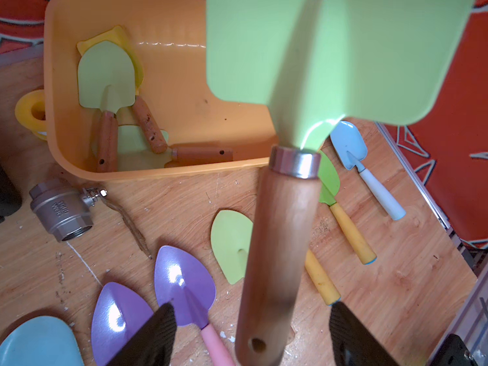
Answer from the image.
**The handle at (383, 194) is on the left or the right of the end effector?**
right

**Moving forward 400 mm along where it's aimed, does the hand stay short of the handle at (383, 194)? True or false?**
false

